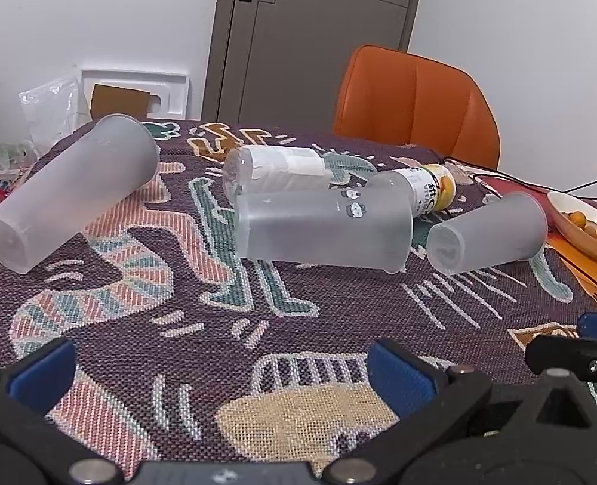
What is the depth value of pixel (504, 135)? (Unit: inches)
53.3 in
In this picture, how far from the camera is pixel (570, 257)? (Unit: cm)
61.5 cm
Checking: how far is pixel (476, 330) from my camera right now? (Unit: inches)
15.4 in
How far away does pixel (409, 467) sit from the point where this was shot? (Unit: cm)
6.3 cm
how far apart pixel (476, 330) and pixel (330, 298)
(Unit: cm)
14.6 cm
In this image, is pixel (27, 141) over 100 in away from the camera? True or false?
false
